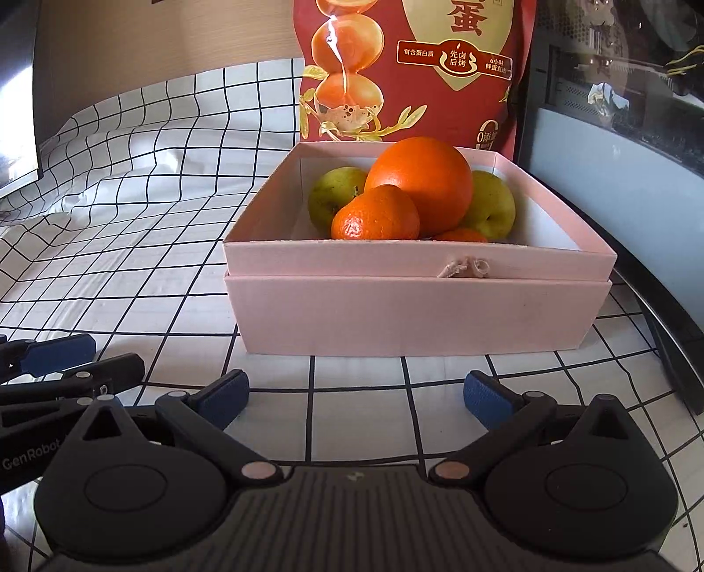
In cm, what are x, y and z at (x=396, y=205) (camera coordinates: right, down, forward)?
(2.1, -4.7, 16.3)

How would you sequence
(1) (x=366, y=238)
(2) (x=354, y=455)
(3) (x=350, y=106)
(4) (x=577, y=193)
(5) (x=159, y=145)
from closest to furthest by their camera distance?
(2) (x=354, y=455), (1) (x=366, y=238), (4) (x=577, y=193), (3) (x=350, y=106), (5) (x=159, y=145)

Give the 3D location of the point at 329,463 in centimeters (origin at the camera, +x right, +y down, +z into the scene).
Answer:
(-1.1, 7.0, 12.6)

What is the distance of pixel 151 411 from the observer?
0.07 m

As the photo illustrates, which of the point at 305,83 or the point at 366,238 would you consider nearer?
the point at 366,238

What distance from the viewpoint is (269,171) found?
38.6cm

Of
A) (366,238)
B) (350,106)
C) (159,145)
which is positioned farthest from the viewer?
(159,145)

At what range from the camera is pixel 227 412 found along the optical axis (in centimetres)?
10.9

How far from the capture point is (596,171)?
21.7 cm

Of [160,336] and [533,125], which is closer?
[160,336]

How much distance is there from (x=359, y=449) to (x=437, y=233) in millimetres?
133

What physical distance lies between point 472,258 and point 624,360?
0.464ft

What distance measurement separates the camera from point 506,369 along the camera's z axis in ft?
0.54

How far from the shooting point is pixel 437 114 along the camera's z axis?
11.27 inches

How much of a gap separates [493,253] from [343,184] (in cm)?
13.0

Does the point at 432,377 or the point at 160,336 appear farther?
the point at 160,336

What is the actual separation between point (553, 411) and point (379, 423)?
8.4 cm

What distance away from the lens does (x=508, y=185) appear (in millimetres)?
257

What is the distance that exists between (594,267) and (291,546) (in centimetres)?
17.2

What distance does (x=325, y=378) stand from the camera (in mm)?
162

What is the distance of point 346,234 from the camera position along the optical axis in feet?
0.54

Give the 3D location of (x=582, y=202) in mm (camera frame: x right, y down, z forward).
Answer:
(212, -89, 244)

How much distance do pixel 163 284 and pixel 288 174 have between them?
0.13 metres
